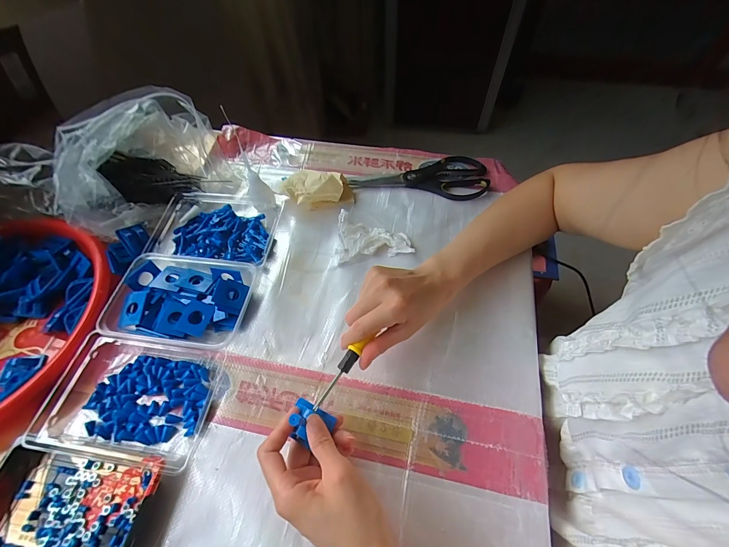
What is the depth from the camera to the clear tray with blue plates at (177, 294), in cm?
39.5
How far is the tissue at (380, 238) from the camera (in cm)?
42.9
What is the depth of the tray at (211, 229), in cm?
46.2
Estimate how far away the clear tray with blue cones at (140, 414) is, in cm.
34.1
